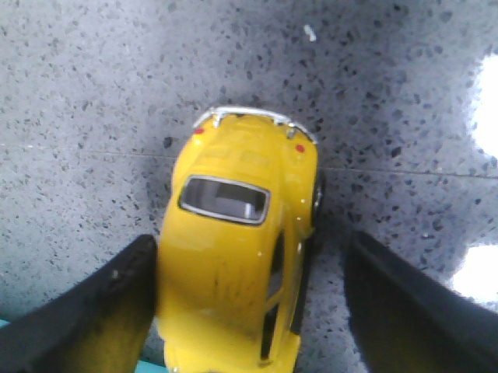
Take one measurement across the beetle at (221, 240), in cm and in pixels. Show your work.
True size ≈ 4.4 cm
Endpoints: (160, 232), (304, 253)
Size in pixels = √((304 − 160)² + (253 − 232)²) = 146 px
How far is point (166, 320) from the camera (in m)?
0.104
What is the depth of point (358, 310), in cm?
10.5
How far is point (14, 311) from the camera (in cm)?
19.6
